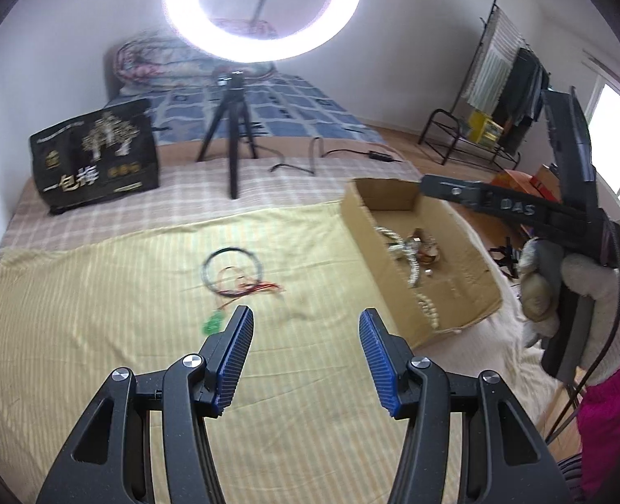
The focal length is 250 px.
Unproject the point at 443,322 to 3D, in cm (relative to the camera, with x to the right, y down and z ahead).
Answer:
(18.2, 9.6, 30.0)

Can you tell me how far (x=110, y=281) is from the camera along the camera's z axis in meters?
0.23

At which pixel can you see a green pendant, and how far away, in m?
(214, 322), 0.244 m

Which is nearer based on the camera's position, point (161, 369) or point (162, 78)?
point (161, 369)

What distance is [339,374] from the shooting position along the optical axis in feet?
0.78

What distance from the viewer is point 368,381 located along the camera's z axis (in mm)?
239

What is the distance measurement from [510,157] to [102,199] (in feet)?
10.80

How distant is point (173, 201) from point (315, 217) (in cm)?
22.3

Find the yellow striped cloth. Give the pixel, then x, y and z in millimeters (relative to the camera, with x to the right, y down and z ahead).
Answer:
[99,310], at (-236, 67, 206)

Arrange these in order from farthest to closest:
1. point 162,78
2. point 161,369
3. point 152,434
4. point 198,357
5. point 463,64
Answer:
point 463,64
point 162,78
point 161,369
point 152,434
point 198,357

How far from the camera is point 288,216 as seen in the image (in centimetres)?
36.6

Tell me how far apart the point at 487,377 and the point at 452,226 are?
37.1 cm

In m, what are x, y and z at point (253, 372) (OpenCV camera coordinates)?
(-0.054, 0.117, 0.220)

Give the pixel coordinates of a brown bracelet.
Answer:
[425,249]

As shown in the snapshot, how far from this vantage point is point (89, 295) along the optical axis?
21.0cm

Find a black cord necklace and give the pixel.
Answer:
[232, 270]

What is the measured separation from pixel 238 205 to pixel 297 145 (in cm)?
25.7

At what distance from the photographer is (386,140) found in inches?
65.04

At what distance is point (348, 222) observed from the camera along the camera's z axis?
0.37 m

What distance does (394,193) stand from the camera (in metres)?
0.41

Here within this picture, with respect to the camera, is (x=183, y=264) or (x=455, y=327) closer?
(x=183, y=264)
